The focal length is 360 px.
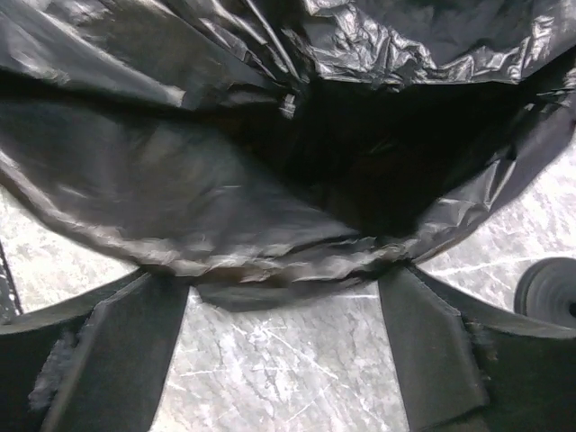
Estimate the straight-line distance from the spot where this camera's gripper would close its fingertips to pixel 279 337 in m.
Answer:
0.245

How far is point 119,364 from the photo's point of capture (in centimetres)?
9.2

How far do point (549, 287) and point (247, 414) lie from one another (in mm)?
356

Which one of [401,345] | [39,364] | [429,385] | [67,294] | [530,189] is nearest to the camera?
[39,364]

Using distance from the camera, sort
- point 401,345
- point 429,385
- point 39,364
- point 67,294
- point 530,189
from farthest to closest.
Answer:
point 530,189 > point 67,294 > point 401,345 > point 429,385 > point 39,364

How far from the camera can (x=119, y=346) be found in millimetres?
92

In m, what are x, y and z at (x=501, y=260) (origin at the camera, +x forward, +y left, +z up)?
(0.405, -0.239, -0.054)

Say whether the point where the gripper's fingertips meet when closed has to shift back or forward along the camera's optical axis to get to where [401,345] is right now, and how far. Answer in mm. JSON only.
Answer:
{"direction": "back", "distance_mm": 31}

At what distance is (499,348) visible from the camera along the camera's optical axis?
61 mm

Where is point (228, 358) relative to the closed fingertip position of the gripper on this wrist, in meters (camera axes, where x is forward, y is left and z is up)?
(0.211, 0.063, -0.129)

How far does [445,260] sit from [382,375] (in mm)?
144

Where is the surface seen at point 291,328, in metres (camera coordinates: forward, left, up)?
(0.370, 0.004, -0.120)

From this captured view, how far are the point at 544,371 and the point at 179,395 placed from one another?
371 mm

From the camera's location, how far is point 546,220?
1.369ft

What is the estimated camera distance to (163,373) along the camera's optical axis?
12.0 cm

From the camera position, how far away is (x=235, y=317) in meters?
0.365

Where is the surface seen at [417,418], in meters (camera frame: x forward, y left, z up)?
(0.104, -0.036, -0.060)

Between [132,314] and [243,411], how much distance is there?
1.011ft

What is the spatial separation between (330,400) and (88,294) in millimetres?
335

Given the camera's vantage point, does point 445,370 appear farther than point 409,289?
No

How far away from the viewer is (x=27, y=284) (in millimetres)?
347

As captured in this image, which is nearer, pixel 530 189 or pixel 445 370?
pixel 445 370

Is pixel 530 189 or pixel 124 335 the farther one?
pixel 530 189

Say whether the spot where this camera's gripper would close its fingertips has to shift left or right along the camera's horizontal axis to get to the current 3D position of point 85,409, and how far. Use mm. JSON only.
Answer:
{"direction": "left", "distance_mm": 41}

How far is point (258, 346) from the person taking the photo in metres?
0.365

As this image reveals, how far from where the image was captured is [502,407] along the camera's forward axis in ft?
0.208

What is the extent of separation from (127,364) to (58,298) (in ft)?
1.046
